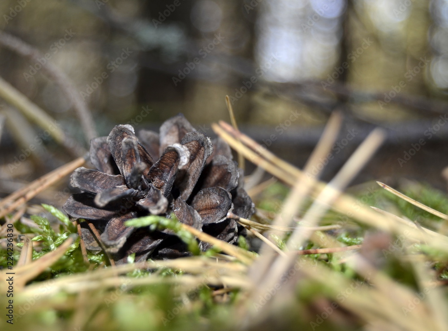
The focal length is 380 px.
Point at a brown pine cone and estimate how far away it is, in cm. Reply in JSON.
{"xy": [157, 189], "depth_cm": 8.0}
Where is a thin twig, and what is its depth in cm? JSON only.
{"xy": [327, 250], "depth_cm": 8.4}
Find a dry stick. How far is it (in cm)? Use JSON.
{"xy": [322, 206], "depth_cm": 8.8}
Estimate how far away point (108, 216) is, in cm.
8.2
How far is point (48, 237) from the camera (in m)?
0.088
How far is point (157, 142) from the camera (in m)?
0.100
